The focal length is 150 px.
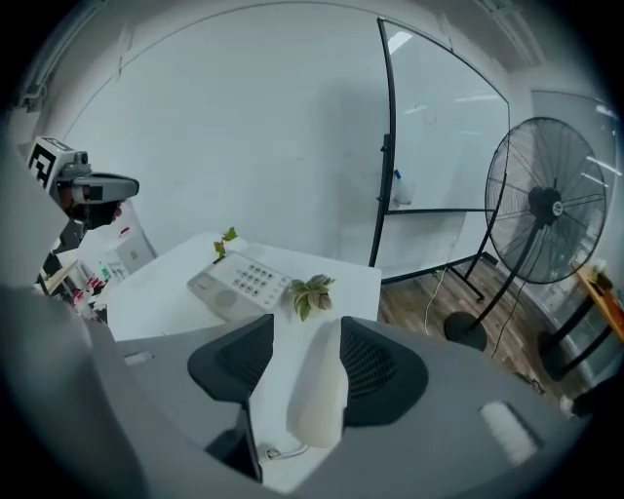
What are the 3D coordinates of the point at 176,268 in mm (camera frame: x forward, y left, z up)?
(438, 509, -85)

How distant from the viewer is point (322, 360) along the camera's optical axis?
0.209 meters

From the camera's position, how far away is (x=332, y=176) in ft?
2.510

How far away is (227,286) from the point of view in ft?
0.978

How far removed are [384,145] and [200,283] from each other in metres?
0.721

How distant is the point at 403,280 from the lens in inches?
48.65

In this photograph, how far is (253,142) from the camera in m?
0.629

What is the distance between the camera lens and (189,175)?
25.55 inches

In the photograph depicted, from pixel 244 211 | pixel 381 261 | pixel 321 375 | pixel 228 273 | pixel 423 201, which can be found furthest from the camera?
pixel 381 261

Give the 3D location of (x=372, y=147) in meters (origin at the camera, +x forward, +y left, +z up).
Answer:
(0.696, -0.342, 0.550)

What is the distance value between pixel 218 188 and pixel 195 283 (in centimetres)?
64.8

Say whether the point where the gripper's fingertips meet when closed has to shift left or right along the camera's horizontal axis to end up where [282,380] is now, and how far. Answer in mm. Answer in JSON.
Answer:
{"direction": "left", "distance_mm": 39}

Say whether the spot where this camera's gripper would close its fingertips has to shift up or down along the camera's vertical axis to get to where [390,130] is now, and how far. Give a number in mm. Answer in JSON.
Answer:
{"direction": "up", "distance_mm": 481}

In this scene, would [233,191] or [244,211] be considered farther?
[244,211]

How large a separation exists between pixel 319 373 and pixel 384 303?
42.48 inches

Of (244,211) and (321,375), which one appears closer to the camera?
(321,375)

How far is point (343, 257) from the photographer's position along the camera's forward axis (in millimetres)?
1053

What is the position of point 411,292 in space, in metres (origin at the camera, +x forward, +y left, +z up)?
(1.115, -0.881, -0.412)

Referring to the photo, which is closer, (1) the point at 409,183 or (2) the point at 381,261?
(1) the point at 409,183

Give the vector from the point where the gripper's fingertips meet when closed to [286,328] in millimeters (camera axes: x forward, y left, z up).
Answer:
(155, 42, -108)

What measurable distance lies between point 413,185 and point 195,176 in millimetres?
1082

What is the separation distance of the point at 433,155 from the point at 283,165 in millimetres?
714

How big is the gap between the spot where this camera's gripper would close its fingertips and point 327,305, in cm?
14.6

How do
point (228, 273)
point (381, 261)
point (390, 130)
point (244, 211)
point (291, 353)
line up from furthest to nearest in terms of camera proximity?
point (381, 261) → point (244, 211) → point (390, 130) → point (228, 273) → point (291, 353)

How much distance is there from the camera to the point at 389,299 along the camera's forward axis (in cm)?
108.9

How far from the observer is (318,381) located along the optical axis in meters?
0.179

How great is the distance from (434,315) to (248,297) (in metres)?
1.339
